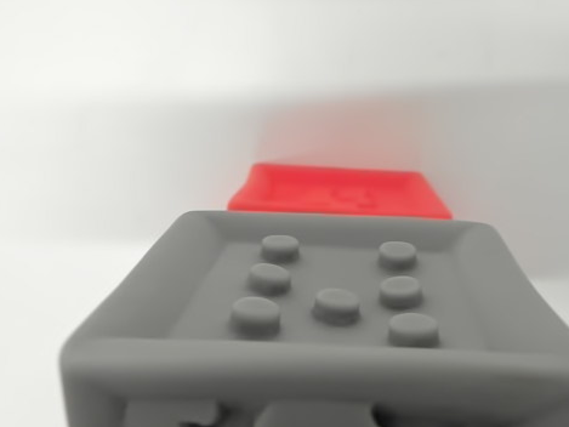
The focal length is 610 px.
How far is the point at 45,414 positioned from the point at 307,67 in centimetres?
15.3

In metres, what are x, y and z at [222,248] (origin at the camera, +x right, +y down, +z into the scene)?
(-0.010, 0.006, 0.099)

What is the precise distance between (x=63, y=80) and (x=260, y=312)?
0.146m

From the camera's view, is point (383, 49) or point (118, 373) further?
point (383, 49)

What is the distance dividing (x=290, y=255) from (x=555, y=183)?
0.126m

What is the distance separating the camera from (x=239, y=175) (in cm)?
19.6

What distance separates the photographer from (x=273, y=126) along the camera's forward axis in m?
0.191

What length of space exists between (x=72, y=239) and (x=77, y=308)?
0.024 m

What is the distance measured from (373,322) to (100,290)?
0.153 meters

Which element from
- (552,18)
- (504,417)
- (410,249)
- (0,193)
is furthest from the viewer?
(0,193)

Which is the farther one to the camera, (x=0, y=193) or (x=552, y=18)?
(x=0, y=193)

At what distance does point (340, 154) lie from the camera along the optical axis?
191 mm

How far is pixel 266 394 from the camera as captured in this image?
2.65 inches

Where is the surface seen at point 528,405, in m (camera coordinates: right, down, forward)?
(0.027, 0.021, 0.066)

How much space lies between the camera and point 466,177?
7.45 inches

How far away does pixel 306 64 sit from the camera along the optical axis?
186mm

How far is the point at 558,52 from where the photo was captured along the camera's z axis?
0.177 metres

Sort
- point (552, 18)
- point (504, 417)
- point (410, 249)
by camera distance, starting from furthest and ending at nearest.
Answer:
1. point (552, 18)
2. point (410, 249)
3. point (504, 417)

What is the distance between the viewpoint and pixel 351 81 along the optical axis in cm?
18.6

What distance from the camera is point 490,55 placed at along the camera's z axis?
18.0 centimetres

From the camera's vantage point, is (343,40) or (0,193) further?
(0,193)

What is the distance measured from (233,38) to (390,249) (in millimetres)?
113

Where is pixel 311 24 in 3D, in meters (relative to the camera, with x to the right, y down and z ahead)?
(0.008, -0.055, 0.183)
